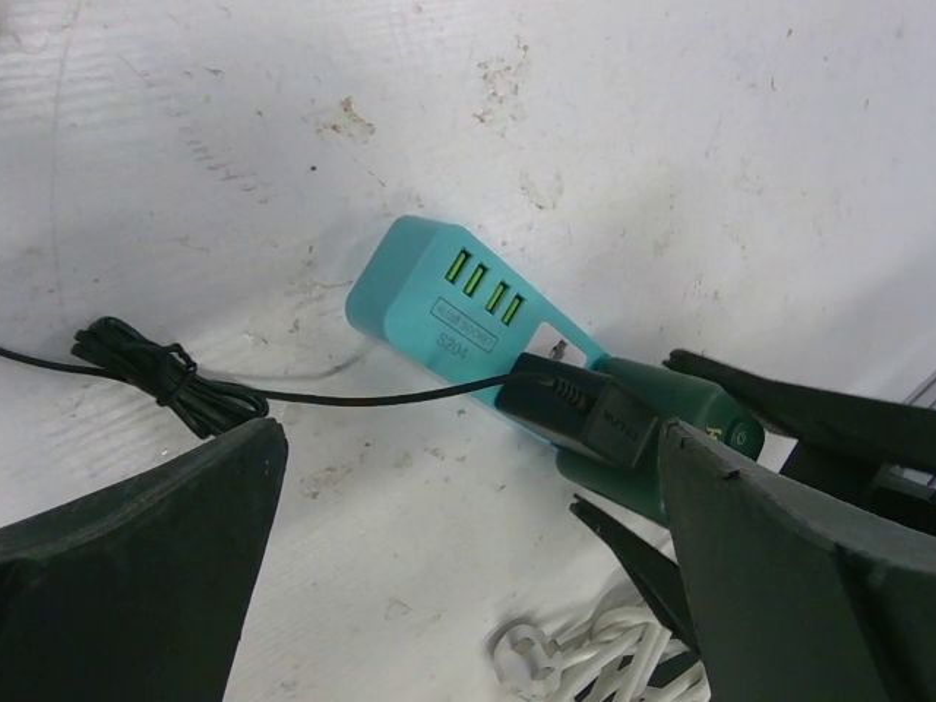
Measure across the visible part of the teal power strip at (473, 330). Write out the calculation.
Physical size ≈ 4.8 cm
Edge pixels: (445, 380), (509, 268)
Size in the image = √((509 - 445)² + (380 - 268)²) = 129 px
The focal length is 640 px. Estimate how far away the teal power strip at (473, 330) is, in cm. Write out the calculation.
Depth = focal length · physical size / size in the image = 640 · 4.8 / 129 = 23.8 cm
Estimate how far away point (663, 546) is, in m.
0.383
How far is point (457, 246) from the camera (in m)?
0.220
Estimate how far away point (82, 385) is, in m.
0.192
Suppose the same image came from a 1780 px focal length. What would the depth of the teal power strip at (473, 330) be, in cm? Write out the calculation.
Depth = focal length · physical size / size in the image = 1780 · 4.8 / 129 = 66.2 cm
